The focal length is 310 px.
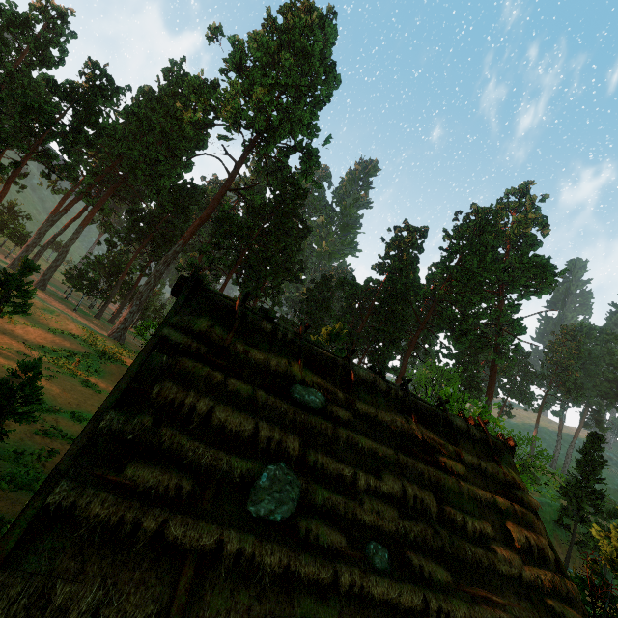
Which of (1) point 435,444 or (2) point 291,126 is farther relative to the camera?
(2) point 291,126

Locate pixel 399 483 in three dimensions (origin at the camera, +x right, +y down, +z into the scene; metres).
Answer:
(2.09, 4.03, 7.14)

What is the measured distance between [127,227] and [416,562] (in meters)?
51.4

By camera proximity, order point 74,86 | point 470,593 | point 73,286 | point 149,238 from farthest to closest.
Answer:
point 149,238
point 73,286
point 74,86
point 470,593

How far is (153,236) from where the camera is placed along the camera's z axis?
46.2m

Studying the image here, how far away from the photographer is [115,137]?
39.2m

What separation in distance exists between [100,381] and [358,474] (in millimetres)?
24628

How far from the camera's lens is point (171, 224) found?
4400 centimetres

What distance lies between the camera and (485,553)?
716cm

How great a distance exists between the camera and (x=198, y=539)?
4.38m

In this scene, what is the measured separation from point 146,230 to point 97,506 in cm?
4720

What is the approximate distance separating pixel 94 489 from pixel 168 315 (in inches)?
143

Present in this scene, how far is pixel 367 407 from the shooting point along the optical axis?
843 cm

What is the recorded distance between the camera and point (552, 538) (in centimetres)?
4012

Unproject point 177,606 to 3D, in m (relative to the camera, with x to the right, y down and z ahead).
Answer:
(-1.63, 3.68, 3.81)

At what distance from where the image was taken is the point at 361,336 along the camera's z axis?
46.2m

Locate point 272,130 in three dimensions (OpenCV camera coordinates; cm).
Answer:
(-452, -2225, 3859)

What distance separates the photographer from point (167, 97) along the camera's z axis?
41844 millimetres

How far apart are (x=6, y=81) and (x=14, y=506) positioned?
47.3 m

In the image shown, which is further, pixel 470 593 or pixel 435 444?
pixel 435 444

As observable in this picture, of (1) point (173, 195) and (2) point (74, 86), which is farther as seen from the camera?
(1) point (173, 195)

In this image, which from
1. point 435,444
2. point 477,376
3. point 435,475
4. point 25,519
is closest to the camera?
point 25,519

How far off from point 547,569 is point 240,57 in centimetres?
4791
